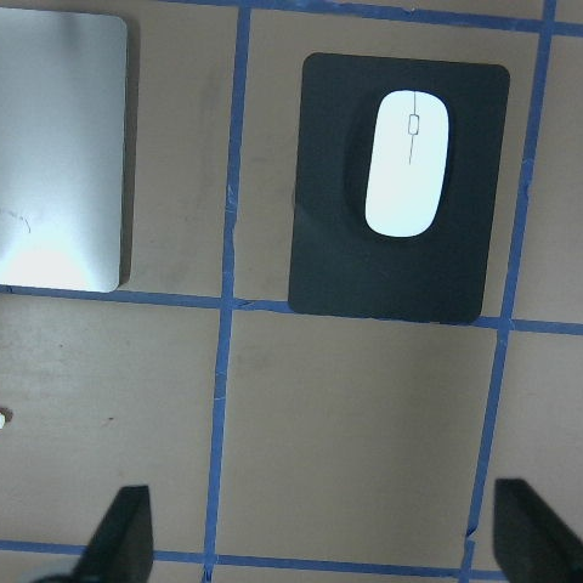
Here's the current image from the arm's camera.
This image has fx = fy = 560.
How far does the hand need to go straight ahead to be even with the white mouse? 293 mm
Give me the side offset to the white mouse, measured from the fingertips. Right: 87 mm
